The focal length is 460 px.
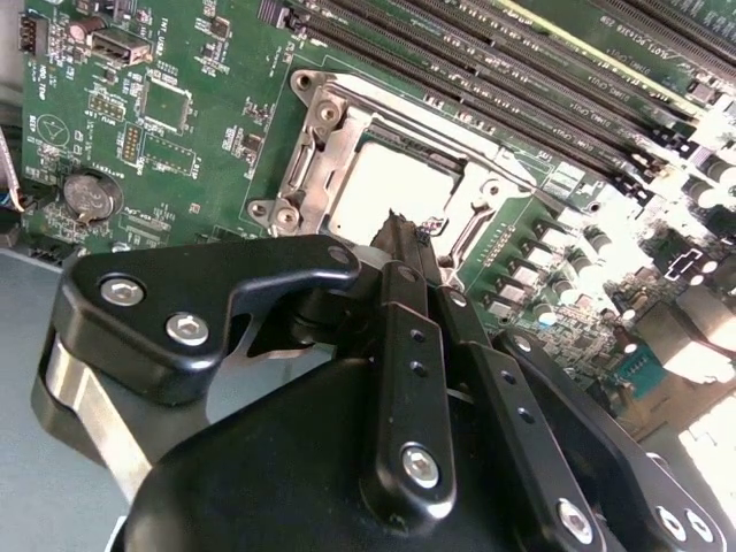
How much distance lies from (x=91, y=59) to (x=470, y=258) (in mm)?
167

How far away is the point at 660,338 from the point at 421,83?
0.15m

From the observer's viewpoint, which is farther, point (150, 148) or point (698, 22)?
point (150, 148)

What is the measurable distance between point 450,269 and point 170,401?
0.15 metres

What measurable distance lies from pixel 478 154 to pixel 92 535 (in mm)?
181

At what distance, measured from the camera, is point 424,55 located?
15.5 centimetres

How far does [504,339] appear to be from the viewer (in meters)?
0.12

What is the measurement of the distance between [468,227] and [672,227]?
8.7cm

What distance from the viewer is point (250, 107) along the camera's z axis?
170mm

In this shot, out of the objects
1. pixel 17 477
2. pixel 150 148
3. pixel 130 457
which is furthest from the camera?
pixel 150 148

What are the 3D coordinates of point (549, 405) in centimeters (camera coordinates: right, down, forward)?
(4.1, 3.0, 10.3)

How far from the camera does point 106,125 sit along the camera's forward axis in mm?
176

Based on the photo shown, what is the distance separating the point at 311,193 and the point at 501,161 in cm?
7.5

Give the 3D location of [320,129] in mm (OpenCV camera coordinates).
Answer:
(-17, -54, 170)

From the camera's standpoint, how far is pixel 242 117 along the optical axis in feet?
0.56

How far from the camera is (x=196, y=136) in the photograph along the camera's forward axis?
0.18 m

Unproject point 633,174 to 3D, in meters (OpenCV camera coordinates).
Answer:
(0.100, -0.037, 0.170)

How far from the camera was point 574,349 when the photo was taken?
9.03 inches

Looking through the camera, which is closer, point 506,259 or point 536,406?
point 536,406

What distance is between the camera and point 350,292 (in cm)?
11.3

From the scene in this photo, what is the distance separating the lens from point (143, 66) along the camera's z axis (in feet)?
0.54

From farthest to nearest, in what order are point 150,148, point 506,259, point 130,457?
point 506,259
point 150,148
point 130,457
